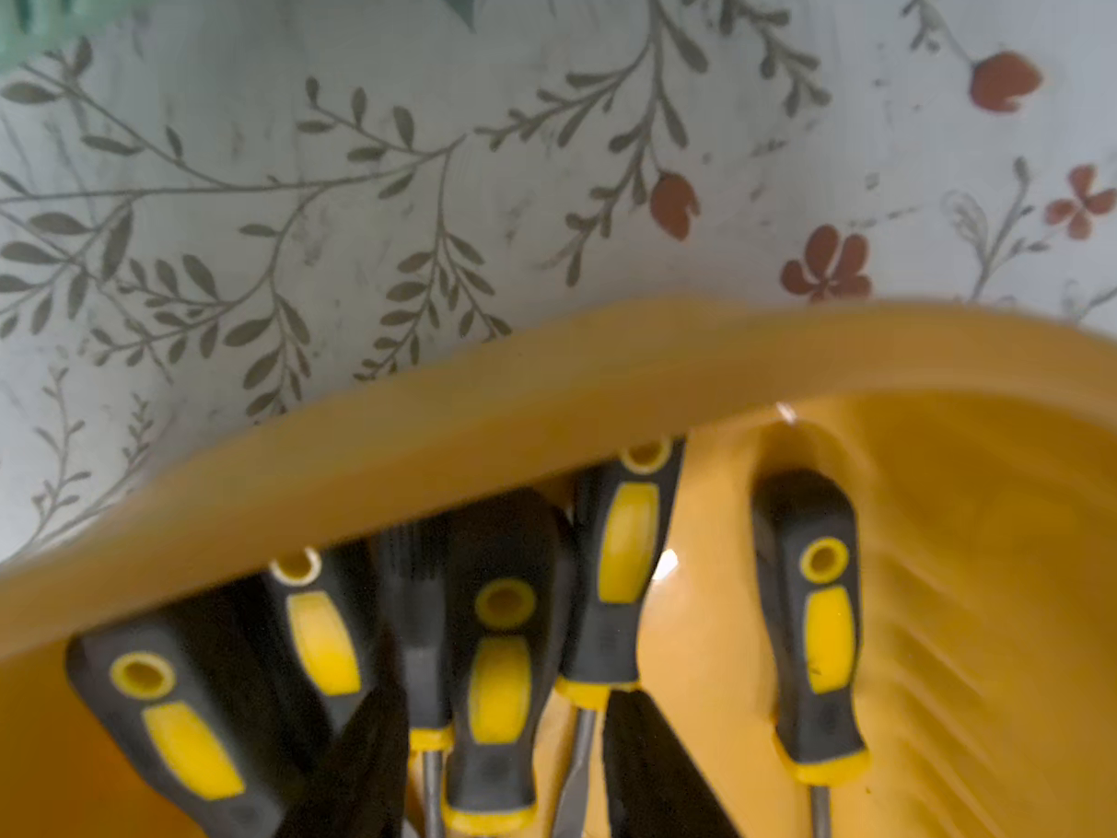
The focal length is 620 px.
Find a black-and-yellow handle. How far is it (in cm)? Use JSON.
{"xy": [801, 512], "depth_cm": 10.8}
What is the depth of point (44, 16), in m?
0.086
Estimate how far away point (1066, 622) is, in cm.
8.1
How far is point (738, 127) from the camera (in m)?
0.104
